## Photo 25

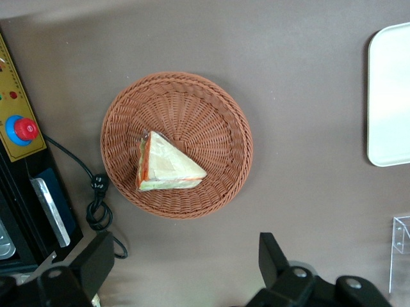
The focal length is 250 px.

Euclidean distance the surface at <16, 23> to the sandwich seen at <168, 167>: 15.7 in
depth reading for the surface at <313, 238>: 23.0 in
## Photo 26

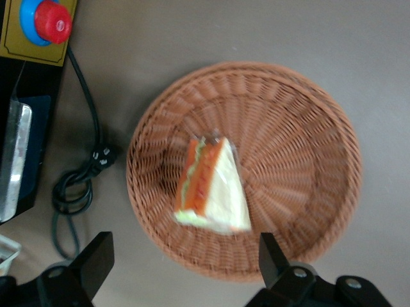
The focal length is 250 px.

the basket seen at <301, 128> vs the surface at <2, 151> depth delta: 2.8 in
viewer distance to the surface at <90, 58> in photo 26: 13.5 in
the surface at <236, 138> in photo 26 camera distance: 13.6 in
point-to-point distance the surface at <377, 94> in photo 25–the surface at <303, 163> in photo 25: 7.4 in
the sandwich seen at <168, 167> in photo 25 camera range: 17.7 in
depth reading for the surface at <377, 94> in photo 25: 18.7 in
